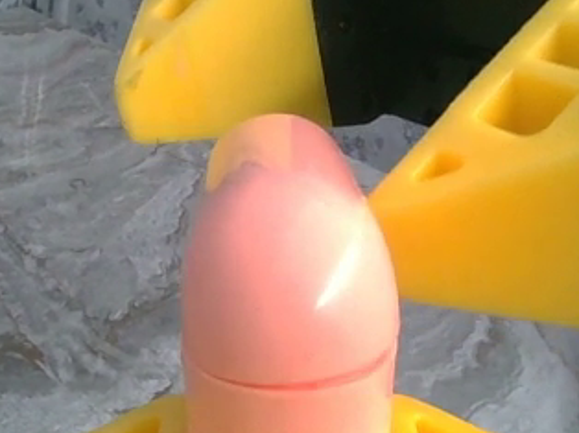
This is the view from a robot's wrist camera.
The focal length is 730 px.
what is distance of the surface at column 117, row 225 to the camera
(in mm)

Roughly 540 millimetres from the viewpoint.

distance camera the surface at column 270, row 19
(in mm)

That's 170 millimetres.

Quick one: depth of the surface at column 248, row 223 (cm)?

The depth is 6.6 centimetres.

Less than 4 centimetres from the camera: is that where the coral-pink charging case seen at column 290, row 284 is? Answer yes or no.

no

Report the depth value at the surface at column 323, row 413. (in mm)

Close to 64 millimetres.

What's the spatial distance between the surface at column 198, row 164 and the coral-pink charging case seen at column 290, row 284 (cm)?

About 58.2 centimetres apart.

